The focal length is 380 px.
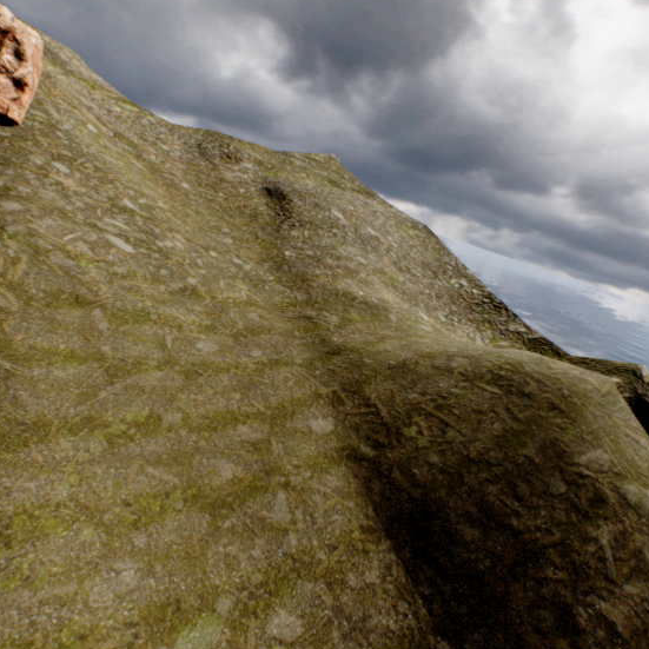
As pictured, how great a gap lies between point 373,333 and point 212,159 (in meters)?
31.8

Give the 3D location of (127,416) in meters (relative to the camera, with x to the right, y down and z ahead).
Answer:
(-7.32, 3.38, 13.93)

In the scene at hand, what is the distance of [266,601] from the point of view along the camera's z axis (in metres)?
11.4

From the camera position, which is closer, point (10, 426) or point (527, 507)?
point (10, 426)

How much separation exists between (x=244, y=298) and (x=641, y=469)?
20.9 metres

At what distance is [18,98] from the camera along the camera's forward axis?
2312 centimetres

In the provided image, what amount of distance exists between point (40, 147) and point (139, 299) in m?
12.7

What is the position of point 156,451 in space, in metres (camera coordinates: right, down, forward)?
(-6.02, 4.51, 13.45)

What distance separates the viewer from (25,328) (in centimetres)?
1422

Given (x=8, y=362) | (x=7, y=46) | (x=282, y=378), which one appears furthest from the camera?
(x=7, y=46)

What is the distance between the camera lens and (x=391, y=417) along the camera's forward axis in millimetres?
16619

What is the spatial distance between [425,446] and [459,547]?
11.6ft

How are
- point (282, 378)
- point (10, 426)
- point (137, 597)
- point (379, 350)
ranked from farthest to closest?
point (379, 350), point (282, 378), point (10, 426), point (137, 597)

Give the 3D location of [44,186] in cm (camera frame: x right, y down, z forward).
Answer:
(-1526, -753, 1990)

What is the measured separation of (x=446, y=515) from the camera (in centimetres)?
1335

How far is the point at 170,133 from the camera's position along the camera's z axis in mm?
44065

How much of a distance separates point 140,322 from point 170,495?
860 cm

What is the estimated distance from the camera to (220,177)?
39.5 metres

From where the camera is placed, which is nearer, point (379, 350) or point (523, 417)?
point (523, 417)

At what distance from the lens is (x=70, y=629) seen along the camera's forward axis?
9.13m

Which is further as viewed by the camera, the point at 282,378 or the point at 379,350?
the point at 379,350

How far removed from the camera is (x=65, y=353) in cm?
1443

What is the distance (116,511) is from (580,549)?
14.5m
